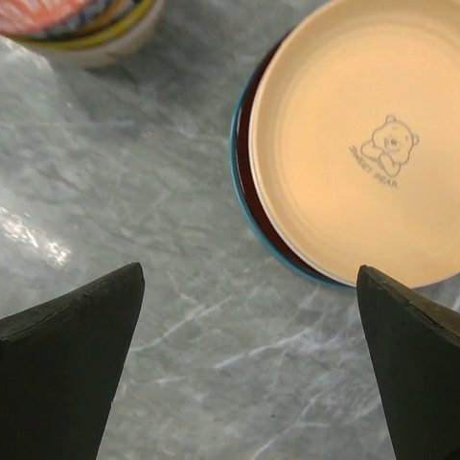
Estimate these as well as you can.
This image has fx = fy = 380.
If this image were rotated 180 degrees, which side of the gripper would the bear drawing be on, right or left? left
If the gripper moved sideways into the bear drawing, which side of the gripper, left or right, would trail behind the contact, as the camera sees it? left
